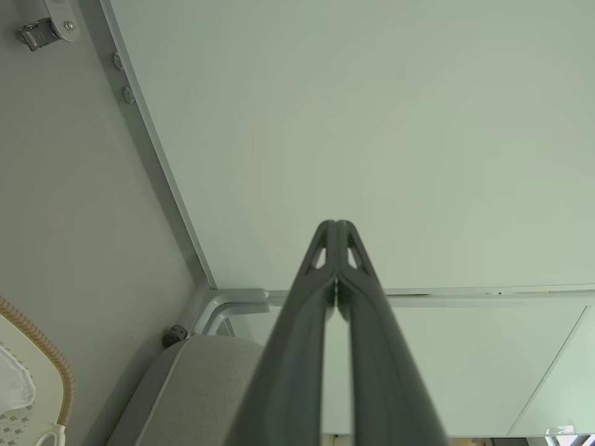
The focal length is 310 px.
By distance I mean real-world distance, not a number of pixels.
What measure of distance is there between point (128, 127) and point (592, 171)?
1.025 m

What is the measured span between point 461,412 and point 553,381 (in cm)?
38.4

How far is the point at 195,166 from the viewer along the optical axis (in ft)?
2.368

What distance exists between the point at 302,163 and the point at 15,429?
0.603 m

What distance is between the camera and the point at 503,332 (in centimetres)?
88.7

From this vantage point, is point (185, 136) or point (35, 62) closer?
point (35, 62)

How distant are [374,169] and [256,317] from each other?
2.136ft

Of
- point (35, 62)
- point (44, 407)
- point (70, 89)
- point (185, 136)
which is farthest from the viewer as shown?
point (185, 136)

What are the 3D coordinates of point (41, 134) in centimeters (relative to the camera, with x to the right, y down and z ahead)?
(-42.1, -14.6, 52.0)

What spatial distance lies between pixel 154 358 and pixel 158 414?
217mm

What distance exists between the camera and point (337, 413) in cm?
133.5

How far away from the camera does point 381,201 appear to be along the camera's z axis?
705mm

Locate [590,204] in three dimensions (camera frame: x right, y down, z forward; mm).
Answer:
(672, -41, 614)

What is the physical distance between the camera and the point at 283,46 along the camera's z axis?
1.786ft

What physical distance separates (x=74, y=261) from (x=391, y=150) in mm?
648

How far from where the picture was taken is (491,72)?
0.501 m

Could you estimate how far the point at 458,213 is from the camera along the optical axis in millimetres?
692

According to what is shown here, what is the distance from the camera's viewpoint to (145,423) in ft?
1.943

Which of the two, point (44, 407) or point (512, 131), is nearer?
point (44, 407)

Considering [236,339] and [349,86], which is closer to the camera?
[349,86]

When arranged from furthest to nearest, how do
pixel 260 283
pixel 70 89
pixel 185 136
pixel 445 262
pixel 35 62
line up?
pixel 260 283 > pixel 445 262 > pixel 185 136 > pixel 70 89 > pixel 35 62

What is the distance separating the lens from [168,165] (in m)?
0.730

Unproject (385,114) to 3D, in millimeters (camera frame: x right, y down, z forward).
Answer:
(176, -218, 585)
